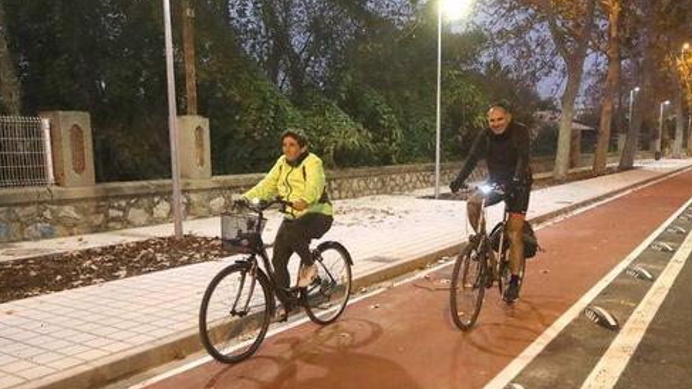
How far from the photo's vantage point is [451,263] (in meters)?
9.57

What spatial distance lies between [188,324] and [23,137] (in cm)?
680

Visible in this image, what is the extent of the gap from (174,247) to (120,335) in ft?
15.8

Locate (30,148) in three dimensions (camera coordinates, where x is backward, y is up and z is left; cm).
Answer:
(-1109, 79, 550)

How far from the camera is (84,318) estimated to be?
623 cm

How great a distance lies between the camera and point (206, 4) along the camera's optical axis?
59.2 feet

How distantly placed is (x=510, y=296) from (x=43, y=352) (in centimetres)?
453

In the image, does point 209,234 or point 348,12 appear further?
point 348,12

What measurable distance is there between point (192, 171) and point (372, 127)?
362 inches

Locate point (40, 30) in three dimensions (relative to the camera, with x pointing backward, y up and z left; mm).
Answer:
(-17334, 4398, 8241)

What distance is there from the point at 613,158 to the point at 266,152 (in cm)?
3894

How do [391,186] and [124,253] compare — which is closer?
[124,253]

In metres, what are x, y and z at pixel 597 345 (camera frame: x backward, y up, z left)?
(-5.46, -1.30, -2.16)

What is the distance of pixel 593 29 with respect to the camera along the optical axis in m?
27.0

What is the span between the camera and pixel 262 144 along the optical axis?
59.7 feet

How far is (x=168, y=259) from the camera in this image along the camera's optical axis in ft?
31.2

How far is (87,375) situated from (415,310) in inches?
134

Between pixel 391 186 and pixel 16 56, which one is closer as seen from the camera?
pixel 16 56

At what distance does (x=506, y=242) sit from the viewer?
21.8 ft

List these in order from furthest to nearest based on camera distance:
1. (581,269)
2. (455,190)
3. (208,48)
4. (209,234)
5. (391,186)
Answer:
(391,186), (208,48), (209,234), (581,269), (455,190)

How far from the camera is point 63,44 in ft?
56.2

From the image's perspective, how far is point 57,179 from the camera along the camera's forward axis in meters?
11.5

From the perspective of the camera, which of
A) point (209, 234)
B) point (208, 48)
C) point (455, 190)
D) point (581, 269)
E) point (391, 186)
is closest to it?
point (455, 190)
